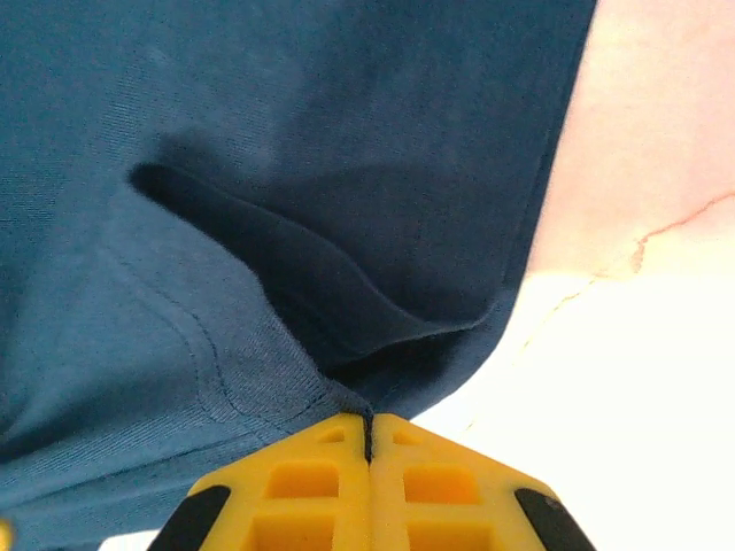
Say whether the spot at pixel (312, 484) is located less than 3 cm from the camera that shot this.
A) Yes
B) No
B
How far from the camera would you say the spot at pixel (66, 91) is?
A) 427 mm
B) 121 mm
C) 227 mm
B
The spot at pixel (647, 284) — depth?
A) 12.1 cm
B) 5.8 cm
A
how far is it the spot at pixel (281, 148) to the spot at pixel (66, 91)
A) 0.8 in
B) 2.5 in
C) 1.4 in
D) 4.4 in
B
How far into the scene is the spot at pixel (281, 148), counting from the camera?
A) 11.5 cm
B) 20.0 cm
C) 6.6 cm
A
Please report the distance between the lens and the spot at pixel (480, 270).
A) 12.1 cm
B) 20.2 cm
A
